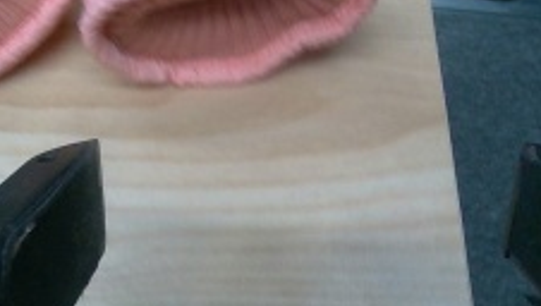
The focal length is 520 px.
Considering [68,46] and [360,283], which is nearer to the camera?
[360,283]

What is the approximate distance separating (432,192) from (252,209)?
56 mm

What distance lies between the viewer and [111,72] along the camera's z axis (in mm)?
194

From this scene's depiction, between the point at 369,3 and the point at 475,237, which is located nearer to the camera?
the point at 369,3

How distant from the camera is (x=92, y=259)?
0.293 feet

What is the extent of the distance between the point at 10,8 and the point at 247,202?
4.27 inches

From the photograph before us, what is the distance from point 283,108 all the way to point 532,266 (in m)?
0.108

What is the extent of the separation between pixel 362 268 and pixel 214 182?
52mm

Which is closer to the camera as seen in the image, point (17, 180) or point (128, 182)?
point (17, 180)

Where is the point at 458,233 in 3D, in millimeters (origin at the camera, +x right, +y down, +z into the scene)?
(55, 23, 154)

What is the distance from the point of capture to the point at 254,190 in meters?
0.162

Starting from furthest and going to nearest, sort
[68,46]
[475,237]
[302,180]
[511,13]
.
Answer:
[511,13], [475,237], [68,46], [302,180]

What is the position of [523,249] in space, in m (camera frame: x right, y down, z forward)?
(0.043, 0.017, 0.091)

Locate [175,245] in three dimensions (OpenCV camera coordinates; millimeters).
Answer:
(-27, 27, 150)

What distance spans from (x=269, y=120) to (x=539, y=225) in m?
0.106

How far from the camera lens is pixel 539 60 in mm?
1079

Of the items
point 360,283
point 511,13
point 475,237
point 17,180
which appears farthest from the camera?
point 511,13

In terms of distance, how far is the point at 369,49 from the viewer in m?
0.203

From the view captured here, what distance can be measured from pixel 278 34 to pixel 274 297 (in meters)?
0.091

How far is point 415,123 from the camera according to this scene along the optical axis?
7.08 inches

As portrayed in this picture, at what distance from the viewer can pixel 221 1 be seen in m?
0.178

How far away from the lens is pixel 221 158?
169mm

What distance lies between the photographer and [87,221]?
3.44 inches
